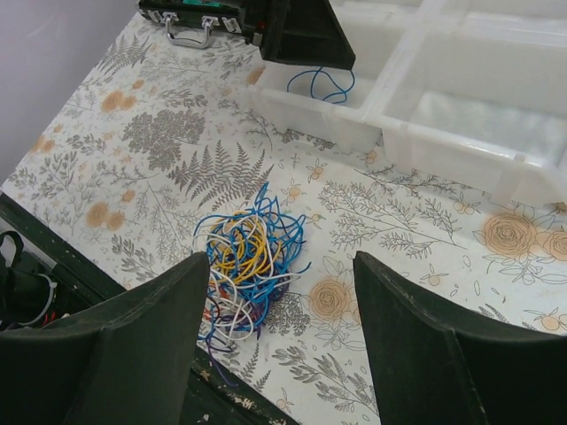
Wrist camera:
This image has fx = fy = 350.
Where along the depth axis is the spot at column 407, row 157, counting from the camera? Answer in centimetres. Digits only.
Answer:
33.0
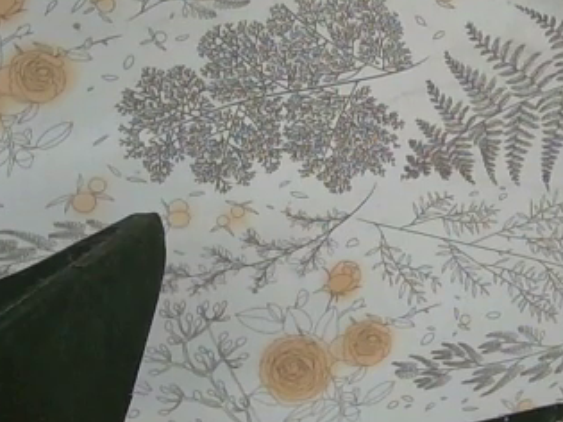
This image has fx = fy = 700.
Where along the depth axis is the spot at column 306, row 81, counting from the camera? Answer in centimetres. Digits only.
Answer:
36.2
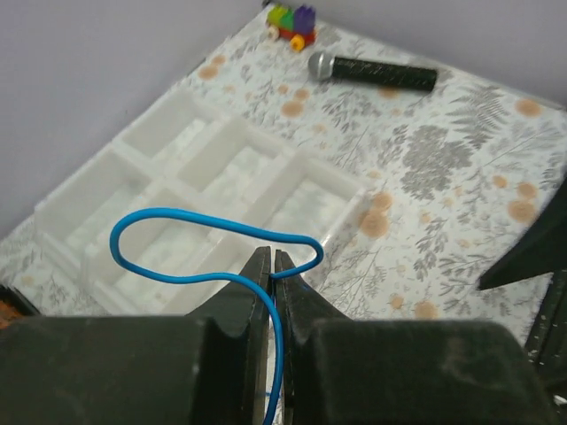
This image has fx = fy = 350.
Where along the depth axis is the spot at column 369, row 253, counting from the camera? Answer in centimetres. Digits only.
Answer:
49.4
